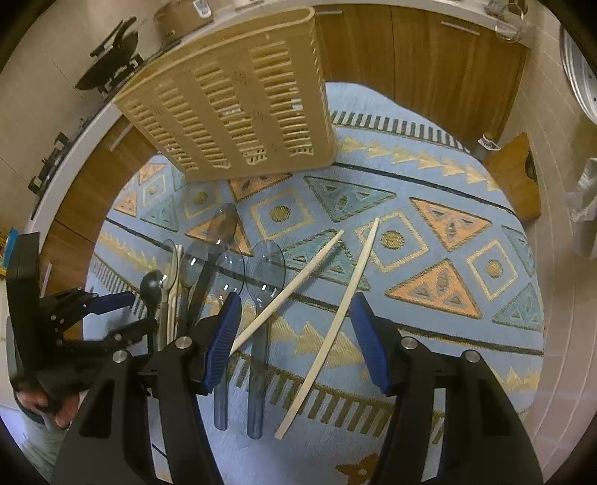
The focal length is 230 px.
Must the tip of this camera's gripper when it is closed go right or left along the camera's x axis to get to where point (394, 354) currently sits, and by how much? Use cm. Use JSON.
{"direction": "right", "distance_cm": 3.3}

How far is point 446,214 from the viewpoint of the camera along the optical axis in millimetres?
173

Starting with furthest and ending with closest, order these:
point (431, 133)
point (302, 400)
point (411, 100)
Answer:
1. point (411, 100)
2. point (431, 133)
3. point (302, 400)

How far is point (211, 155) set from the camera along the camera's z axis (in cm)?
20.9

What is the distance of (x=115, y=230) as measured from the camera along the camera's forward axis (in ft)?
0.89

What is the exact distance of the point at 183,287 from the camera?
20.5 cm

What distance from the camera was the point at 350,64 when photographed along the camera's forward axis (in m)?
0.73

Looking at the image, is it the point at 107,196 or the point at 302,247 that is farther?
the point at 107,196

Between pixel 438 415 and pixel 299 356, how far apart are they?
0.13m

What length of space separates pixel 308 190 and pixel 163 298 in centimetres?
18.4

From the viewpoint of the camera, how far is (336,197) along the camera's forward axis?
0.667 ft

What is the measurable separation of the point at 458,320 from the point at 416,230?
8.4 cm

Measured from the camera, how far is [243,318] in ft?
0.60

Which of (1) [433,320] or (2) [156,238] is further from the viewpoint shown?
(2) [156,238]

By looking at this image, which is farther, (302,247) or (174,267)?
(174,267)

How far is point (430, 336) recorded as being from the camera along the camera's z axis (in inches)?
5.61

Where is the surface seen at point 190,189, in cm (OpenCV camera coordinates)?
(-13.0, -6.5, 25.3)

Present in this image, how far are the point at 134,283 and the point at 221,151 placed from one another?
0.614 ft

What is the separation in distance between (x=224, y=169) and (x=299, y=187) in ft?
0.27

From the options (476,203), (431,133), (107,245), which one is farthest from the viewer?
(107,245)

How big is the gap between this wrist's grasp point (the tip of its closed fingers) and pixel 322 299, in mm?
48

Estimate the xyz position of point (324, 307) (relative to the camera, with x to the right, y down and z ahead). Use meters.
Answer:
(0.021, 0.049, 0.171)

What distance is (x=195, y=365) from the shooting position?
0.218ft

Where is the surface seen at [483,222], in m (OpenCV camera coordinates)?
(0.172, -0.019, 0.161)

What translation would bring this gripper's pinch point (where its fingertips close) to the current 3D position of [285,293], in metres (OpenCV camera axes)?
(-0.010, 0.002, 0.043)

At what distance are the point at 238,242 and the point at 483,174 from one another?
0.26 meters

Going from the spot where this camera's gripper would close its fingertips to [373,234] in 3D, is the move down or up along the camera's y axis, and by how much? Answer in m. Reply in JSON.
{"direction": "up", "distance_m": 0.043}
